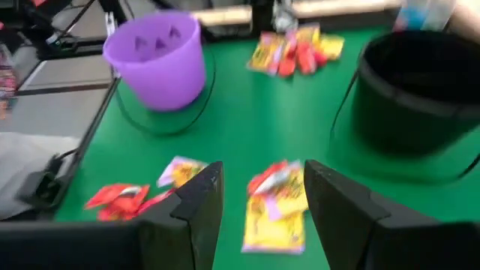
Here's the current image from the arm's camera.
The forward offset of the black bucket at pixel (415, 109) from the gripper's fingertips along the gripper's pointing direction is 170 millimetres.
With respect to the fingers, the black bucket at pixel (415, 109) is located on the right.
